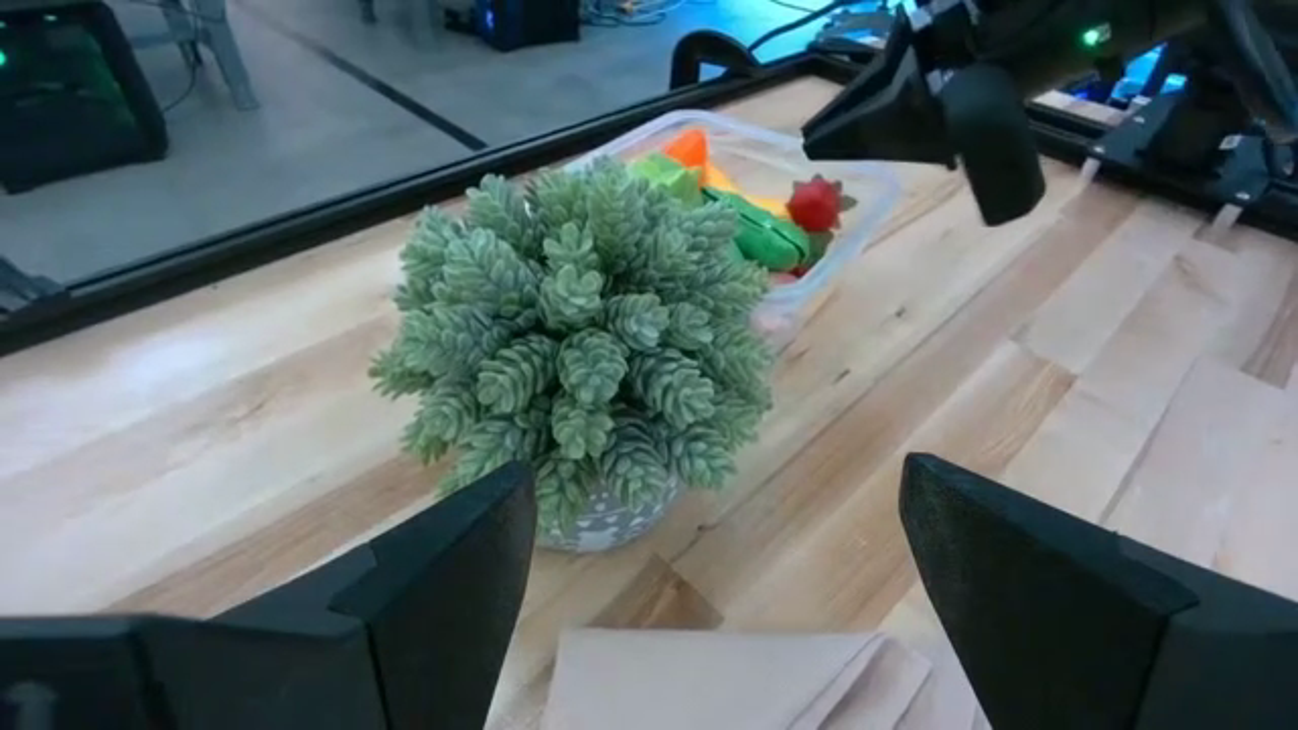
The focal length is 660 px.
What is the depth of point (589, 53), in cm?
327.2
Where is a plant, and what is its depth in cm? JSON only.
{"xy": [579, 355], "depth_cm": 19.3}
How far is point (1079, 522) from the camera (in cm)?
7.8
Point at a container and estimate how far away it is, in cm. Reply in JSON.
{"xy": [767, 181], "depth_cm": 53.6}
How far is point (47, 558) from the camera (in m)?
0.263
